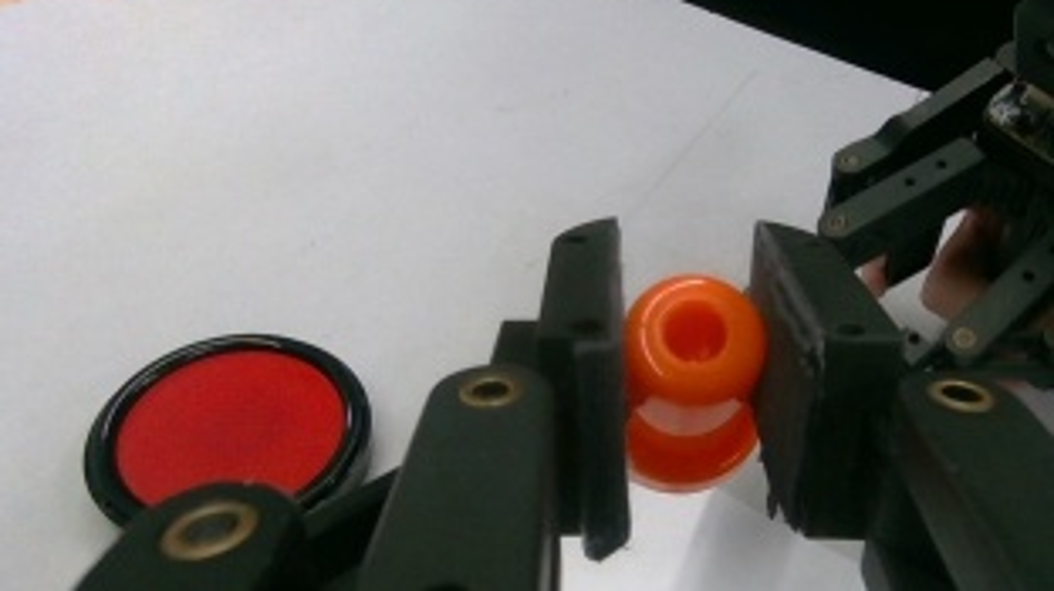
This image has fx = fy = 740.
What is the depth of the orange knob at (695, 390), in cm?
10.3
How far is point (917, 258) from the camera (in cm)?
22.5
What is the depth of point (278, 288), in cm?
24.7
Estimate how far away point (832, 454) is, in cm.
8.3
